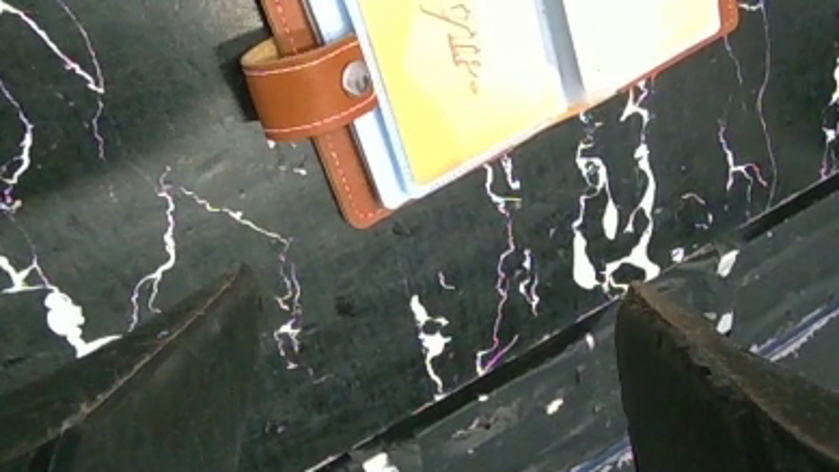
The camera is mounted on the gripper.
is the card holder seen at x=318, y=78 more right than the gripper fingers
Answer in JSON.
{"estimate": false}
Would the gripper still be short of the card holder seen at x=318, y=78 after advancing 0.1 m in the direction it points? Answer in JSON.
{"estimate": false}
